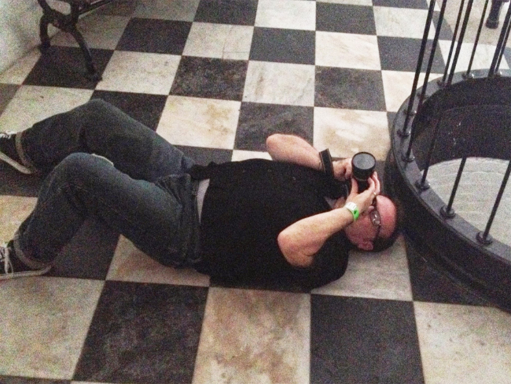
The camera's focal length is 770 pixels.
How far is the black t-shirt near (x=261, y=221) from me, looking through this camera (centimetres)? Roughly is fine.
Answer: ~255 centimetres
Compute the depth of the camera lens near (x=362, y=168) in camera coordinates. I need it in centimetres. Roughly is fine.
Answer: ~258 centimetres
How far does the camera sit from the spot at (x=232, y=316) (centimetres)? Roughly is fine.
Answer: ~262 centimetres
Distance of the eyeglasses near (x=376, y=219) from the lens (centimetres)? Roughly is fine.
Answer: ~261 centimetres
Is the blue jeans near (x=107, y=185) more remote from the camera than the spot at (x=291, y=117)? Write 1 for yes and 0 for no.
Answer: 0
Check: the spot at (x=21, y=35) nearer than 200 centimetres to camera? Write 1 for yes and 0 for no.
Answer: 0
